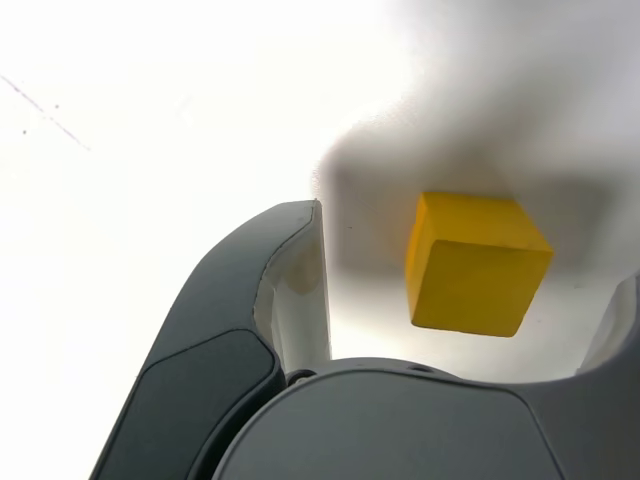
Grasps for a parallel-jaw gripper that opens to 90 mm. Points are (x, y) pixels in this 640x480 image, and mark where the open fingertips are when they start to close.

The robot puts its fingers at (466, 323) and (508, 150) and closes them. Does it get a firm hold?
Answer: Yes

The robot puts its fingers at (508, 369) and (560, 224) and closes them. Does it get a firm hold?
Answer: No

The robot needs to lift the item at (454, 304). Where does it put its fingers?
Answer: [[399, 311], [439, 153]]

